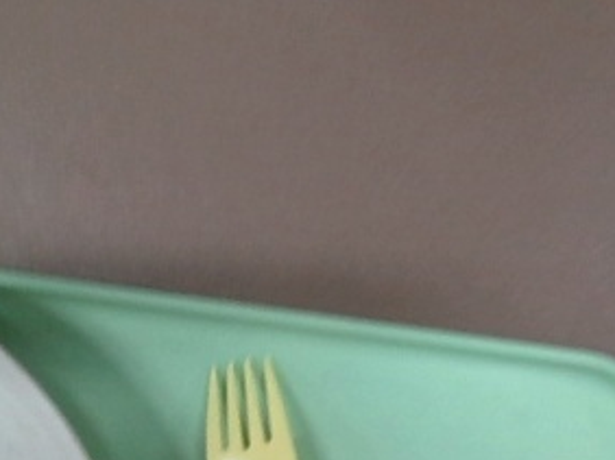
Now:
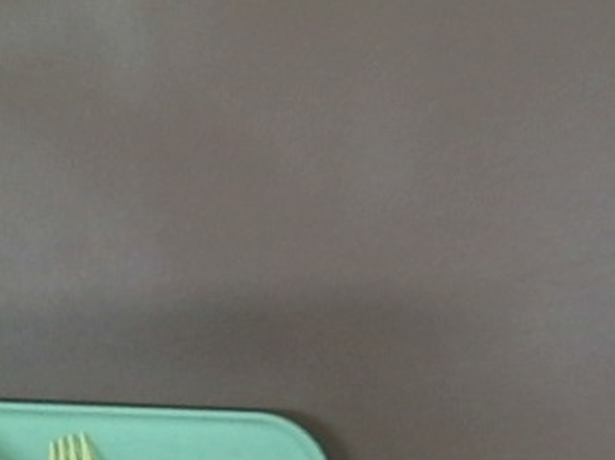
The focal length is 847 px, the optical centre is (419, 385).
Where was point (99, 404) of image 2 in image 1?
[300, 314]
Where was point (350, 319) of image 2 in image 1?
out of view
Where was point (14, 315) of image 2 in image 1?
[174, 151]
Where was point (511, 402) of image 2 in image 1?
out of view
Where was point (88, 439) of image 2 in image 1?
[277, 371]
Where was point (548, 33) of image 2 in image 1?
out of view
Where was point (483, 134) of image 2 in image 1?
out of view
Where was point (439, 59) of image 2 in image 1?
out of view
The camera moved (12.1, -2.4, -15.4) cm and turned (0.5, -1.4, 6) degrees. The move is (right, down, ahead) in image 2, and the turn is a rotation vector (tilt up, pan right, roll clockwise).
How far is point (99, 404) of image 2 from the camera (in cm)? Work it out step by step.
Same point in image 1: (300, 314)
Lens distortion: small
With the camera's turn undone = (300, 314) rotated by (-0.5, 1.4, -6) degrees = (315, 333)
Disparity in x = 315 − 99 = 216 px
Pixels from centre = 315 − 419 = -104 px
Depth = (focal length × move right − pixels from centre × move ahead) ÷ disparity = (847 × 12.1 − (-104) × (-15.4)) ÷ 216 = (10248.7 − 1601.6) ÷ 216 = 8647.1 ÷ 216 = 40.0 cm
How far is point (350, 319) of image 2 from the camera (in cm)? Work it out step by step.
Same point in image 1: out of view, so can't triangulate
Depth by eye ≈ 38.2 cm
